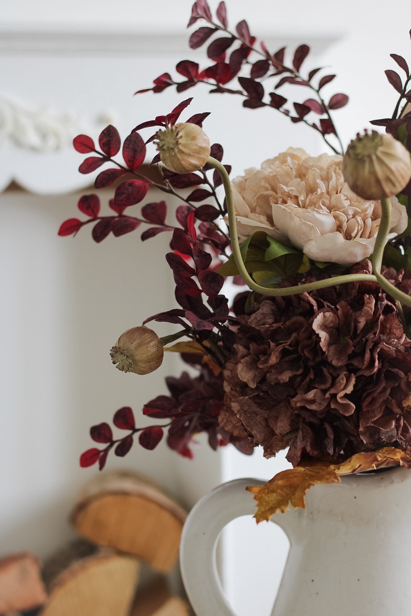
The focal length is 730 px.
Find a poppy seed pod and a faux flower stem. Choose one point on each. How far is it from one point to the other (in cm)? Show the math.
Poppy seed pod: pixel (183, 147), depth ≈ 48.6 cm
Faux flower stem: pixel (241, 261), depth ≈ 49.7 cm
Difference across the image ≈ 8.5 cm
Depth difference = 49.7 − 48.6 = 1.1 cm
Total distance = √(difference across the image² + depth difference²) = √(8.5² + 1.1²) = 8.6 cm
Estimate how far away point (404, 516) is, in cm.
61.6
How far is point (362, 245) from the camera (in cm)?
55.7
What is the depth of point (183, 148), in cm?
48.6
